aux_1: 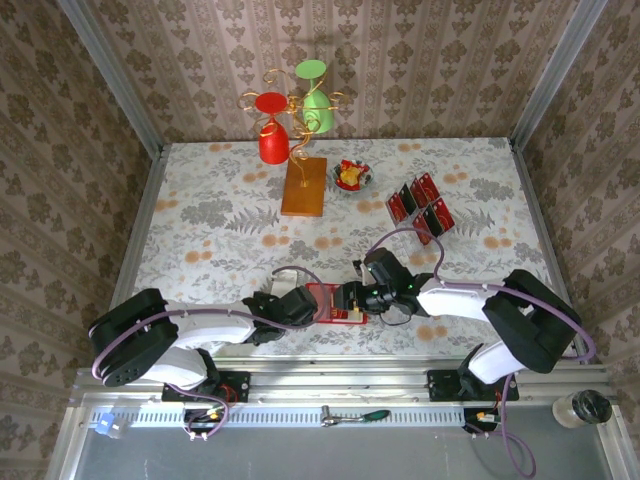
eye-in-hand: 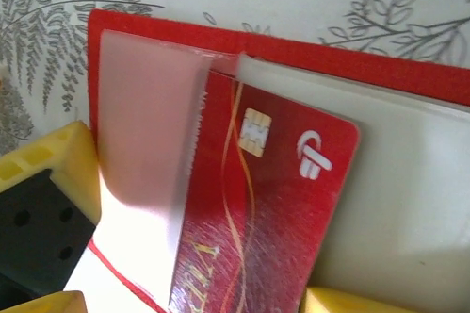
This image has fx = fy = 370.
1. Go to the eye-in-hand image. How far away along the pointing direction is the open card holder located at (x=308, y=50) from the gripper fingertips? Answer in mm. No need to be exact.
24 millimetres
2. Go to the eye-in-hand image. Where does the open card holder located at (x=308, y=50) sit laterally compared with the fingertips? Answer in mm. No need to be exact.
right by 28 millimetres
